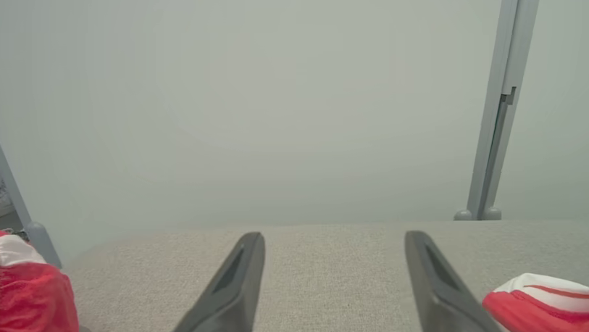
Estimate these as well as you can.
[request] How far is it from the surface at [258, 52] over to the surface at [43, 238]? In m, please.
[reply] 0.647 m.
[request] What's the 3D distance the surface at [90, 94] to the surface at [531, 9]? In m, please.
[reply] 0.832 m.
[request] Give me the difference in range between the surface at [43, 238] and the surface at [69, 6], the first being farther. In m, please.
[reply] 0.164 m.
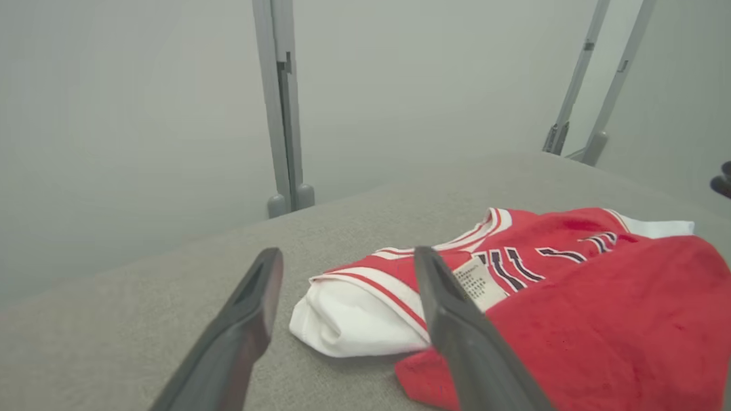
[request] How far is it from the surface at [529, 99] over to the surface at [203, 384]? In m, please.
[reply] 1.201 m.
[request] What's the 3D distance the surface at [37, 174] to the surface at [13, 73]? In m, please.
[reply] 0.138 m.
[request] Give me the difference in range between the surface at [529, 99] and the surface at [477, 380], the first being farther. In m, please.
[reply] 1.007 m.
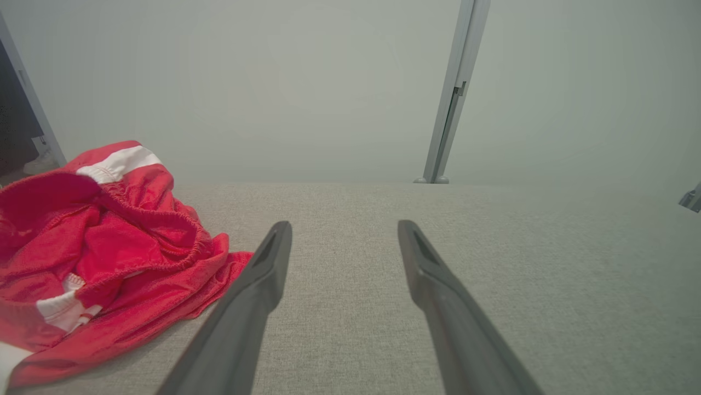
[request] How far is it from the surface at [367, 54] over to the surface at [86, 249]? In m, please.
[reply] 0.617 m.
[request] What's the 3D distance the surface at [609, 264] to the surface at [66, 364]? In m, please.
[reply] 0.518 m.
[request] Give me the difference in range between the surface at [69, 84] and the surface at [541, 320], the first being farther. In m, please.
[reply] 0.346 m.
